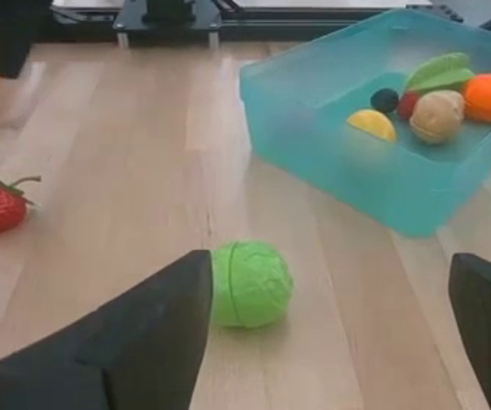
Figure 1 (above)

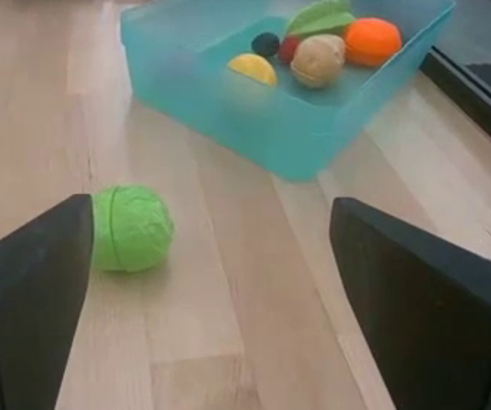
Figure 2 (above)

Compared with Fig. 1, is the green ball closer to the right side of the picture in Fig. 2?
No.
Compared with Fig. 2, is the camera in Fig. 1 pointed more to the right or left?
Left.
